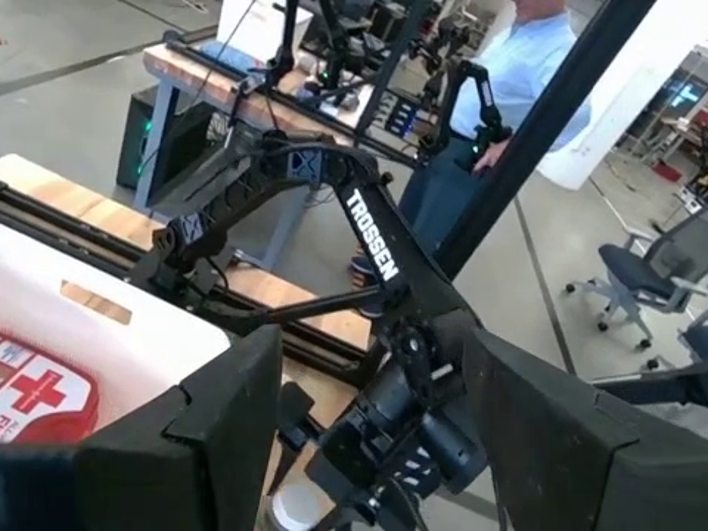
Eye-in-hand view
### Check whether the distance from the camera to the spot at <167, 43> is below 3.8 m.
yes

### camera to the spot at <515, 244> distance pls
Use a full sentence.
The camera is separated from the spot at <515, 244> by 3.89 m.

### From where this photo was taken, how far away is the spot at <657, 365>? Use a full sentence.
The depth of the spot at <657, 365> is 3.19 m.

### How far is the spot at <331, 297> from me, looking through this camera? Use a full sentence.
The range from the camera to the spot at <331, 297> is 0.71 m.

